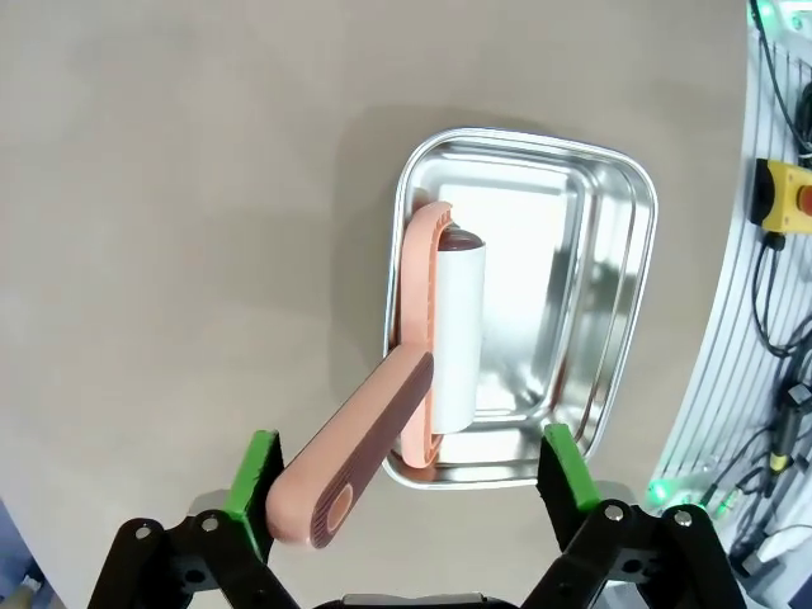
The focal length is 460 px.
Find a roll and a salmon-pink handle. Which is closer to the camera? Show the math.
Roll: at (461, 253), depth: about 20.0 cm
Salmon-pink handle: at (314, 506), depth: about 11.6 cm
Compare the depths: 11.6 < 20.0
Answer: salmon-pink handle
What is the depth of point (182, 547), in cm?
8.8
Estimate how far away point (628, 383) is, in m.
0.302
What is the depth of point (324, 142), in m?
0.223
